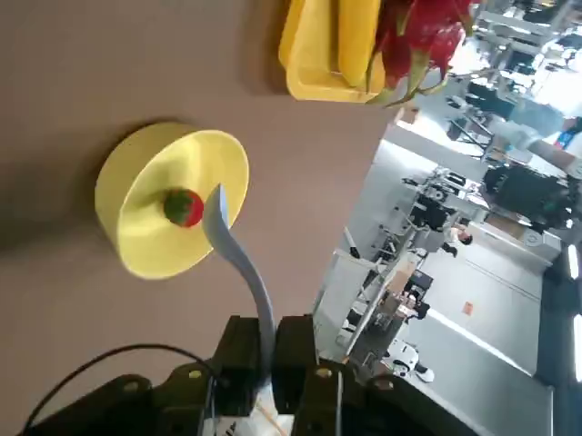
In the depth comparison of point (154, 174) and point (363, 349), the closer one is point (154, 174).
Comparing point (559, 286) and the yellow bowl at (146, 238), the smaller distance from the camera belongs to the yellow bowl at (146, 238).
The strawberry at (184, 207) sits 27.8cm from the camera.
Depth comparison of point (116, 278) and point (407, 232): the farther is point (407, 232).
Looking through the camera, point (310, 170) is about 49.6cm away.
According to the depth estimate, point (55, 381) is 29.4cm from the camera.
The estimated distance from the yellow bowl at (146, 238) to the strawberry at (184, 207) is 4.0cm.
